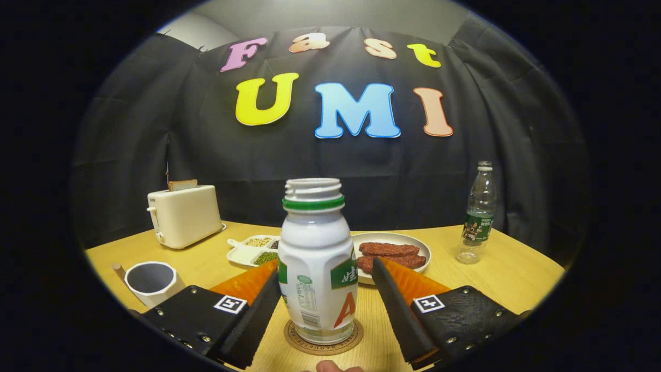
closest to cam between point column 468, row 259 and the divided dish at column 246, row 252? point column 468, row 259
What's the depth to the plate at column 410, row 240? 36.1 cm
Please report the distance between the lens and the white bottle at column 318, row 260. 9.2 cm
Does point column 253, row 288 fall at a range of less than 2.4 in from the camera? no
